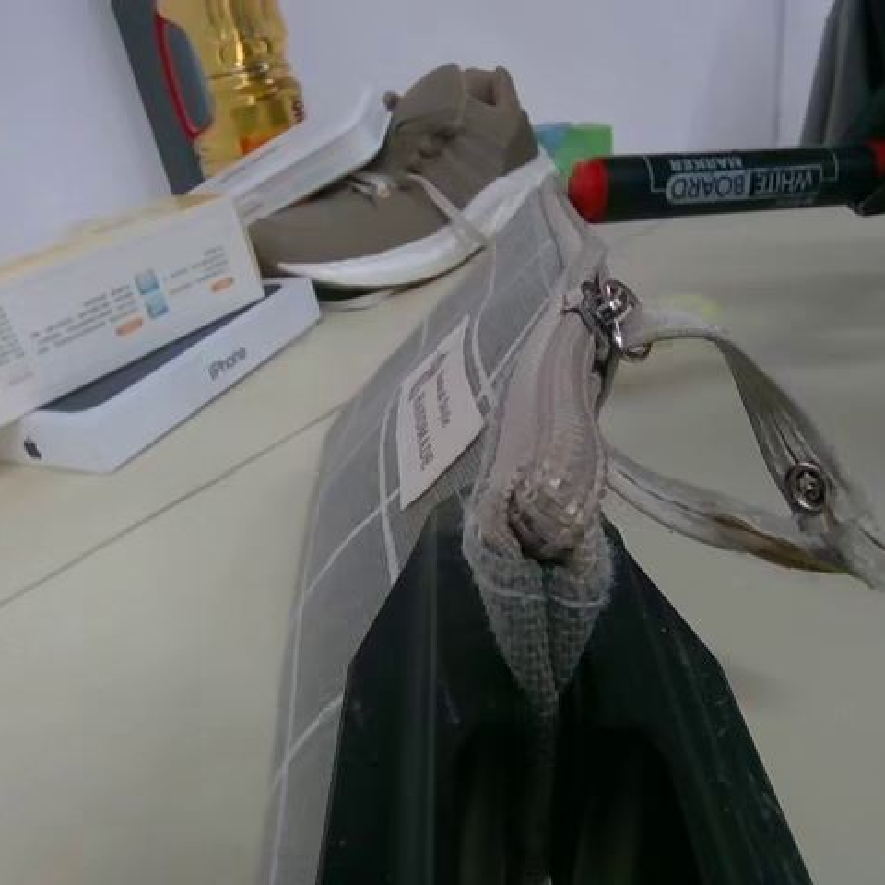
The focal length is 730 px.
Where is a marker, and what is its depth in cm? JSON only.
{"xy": [640, 185], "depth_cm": 21.0}
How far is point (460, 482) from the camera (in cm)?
11.8
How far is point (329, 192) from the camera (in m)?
0.479
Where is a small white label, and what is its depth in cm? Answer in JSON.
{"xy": [439, 419], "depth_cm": 13.6}
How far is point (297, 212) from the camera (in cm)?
46.4
